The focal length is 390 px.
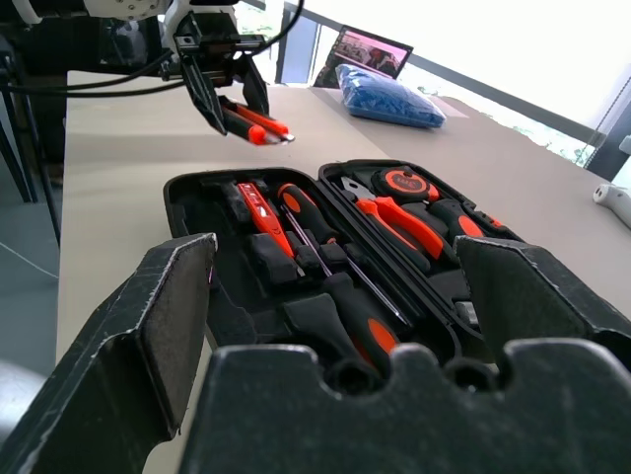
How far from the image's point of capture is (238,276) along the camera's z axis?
0.283m

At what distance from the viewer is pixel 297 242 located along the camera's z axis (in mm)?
306

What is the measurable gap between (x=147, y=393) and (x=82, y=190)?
0.341m

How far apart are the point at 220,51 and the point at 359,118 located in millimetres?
373

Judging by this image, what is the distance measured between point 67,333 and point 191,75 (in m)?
0.223

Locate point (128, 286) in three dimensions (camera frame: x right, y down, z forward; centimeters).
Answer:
(-3.0, 0.9, 6.5)

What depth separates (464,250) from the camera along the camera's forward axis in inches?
3.79

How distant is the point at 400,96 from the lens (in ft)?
2.135

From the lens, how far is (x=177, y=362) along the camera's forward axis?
6.9 centimetres

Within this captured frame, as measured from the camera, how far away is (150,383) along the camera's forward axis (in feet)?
0.201

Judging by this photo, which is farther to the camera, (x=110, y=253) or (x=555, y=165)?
(x=555, y=165)

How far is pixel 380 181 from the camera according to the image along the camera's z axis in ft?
1.337

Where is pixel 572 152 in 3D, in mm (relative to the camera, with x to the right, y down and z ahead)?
(546, -170, 802)

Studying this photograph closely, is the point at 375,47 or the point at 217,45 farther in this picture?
the point at 375,47

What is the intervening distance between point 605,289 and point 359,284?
0.273 m

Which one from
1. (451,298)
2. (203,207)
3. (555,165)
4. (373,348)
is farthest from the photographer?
(555,165)

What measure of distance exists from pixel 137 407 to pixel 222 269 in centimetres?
22.9

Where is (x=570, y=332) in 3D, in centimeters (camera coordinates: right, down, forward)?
(4.1, 1.5, 6.1)

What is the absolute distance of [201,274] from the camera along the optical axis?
0.090 m

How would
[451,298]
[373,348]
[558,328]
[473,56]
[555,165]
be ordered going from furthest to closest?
[473,56]
[555,165]
[451,298]
[373,348]
[558,328]

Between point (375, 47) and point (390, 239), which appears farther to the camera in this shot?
point (375, 47)

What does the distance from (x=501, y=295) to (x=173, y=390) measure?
66mm

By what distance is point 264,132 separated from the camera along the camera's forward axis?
34.9 cm
